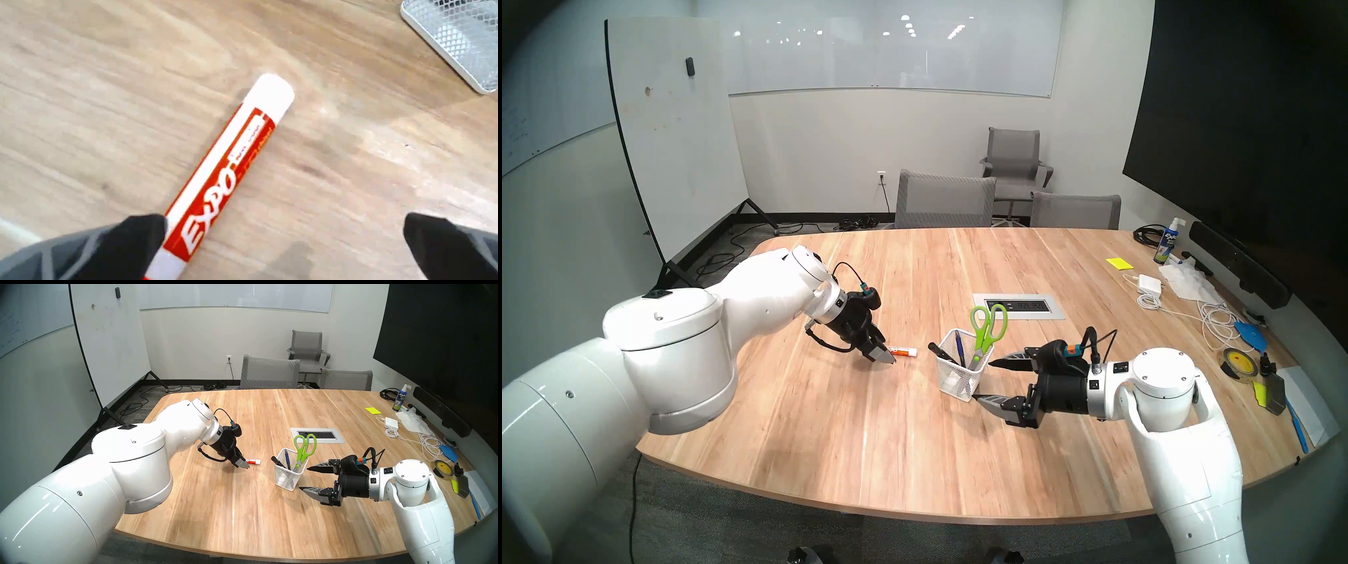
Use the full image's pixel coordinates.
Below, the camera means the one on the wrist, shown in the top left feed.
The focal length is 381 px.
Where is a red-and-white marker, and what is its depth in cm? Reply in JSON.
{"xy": [223, 194], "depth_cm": 14.1}
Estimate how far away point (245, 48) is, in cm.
18.7
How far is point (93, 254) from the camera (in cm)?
7.9
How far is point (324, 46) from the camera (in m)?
0.196
